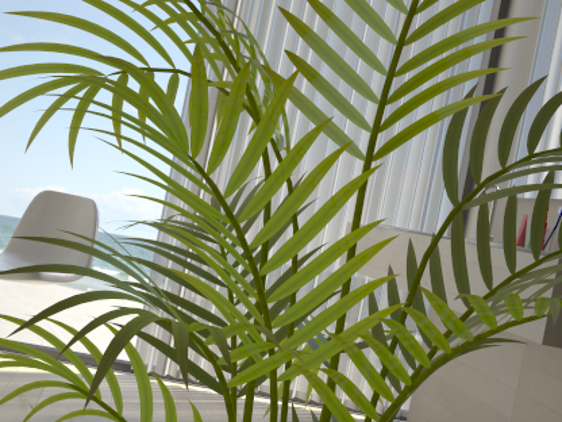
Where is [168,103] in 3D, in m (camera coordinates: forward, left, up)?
(0.96, 0.09, 0.09)

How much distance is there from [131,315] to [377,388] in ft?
46.4

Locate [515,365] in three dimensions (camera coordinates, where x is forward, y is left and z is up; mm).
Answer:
(3678, -725, -478)

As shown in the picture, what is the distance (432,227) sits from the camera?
4.88m

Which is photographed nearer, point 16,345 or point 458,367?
point 16,345

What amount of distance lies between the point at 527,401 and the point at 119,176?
1188 cm

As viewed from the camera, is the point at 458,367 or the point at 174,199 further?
the point at 174,199

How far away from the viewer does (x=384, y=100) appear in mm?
1109

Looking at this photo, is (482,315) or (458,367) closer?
(482,315)

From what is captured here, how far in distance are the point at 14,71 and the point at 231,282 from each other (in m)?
0.42

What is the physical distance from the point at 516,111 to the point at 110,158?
13995 millimetres

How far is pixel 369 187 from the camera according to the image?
192 inches

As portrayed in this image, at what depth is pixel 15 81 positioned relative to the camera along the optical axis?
48.6ft

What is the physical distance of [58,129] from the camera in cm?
1493

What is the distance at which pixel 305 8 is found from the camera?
4.82m

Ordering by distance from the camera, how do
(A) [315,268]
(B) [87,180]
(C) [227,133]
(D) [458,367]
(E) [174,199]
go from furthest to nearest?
(B) [87,180]
(E) [174,199]
(D) [458,367]
(A) [315,268]
(C) [227,133]

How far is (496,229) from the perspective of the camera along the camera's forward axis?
4.59 meters

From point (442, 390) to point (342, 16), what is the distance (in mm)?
1551

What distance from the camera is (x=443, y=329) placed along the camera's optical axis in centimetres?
454

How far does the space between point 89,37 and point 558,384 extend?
12.4m

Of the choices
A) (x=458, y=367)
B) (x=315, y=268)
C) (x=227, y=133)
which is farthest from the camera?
(x=458, y=367)

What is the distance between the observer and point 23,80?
48.7 feet

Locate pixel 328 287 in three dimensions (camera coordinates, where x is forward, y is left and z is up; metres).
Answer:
(1.09, -0.04, -0.07)
